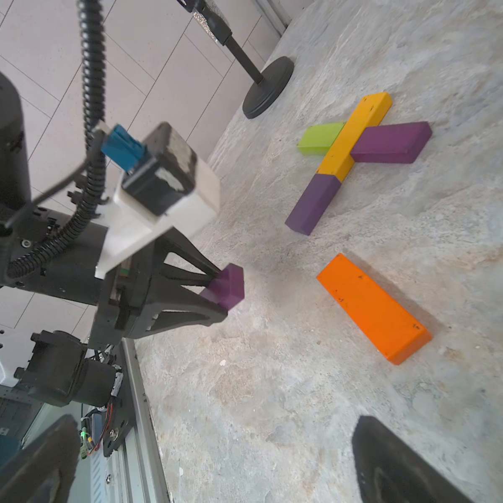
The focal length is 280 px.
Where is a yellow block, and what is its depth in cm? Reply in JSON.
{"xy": [374, 105], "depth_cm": 28.9}
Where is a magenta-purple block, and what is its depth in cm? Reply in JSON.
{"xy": [224, 290], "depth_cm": 25.4}
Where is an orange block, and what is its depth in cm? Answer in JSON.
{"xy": [394, 330], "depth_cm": 18.5}
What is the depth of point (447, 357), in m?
0.171
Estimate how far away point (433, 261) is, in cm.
19.9
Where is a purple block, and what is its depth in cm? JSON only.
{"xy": [394, 143], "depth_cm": 25.0}
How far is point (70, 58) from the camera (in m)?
0.589
